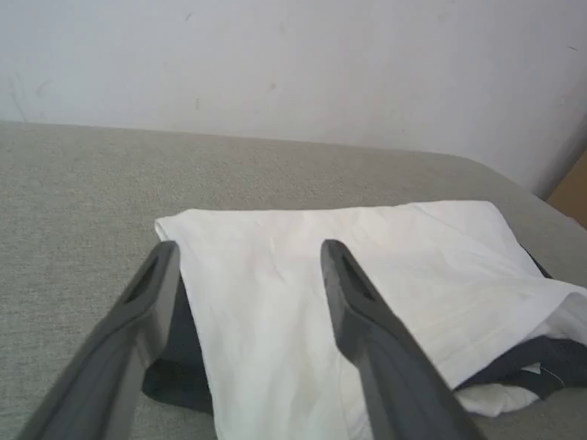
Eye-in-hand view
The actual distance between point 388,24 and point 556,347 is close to 556 mm.
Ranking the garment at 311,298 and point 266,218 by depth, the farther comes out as point 266,218.
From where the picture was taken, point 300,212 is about 333 mm away.
